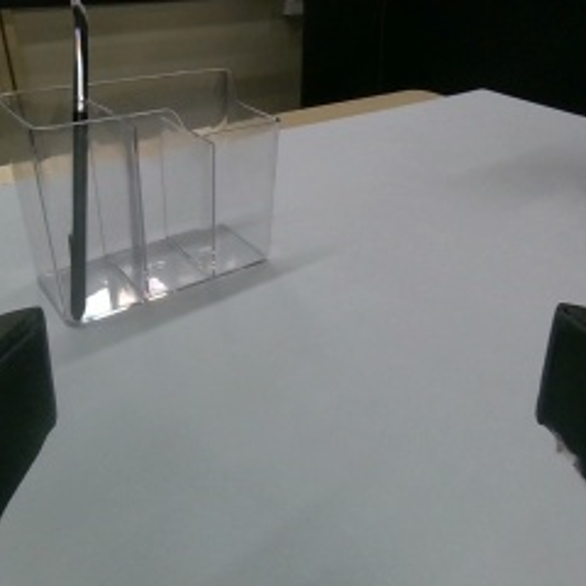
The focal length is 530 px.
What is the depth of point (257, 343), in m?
0.262
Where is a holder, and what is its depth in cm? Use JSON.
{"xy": [179, 142], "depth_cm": 24.5}
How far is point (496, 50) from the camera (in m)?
1.184
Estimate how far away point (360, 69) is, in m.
1.512
